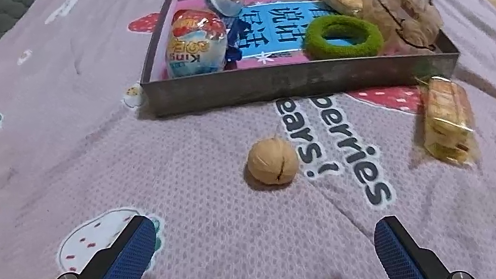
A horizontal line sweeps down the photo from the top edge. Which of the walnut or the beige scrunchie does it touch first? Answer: the beige scrunchie
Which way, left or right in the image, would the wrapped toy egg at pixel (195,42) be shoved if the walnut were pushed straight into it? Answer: left
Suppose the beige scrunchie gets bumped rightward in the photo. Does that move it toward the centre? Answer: no
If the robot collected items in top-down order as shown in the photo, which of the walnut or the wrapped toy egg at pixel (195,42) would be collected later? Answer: the walnut
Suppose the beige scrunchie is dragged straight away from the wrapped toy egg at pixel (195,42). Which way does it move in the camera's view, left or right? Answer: right
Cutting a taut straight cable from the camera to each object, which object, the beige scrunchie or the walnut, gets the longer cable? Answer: the beige scrunchie
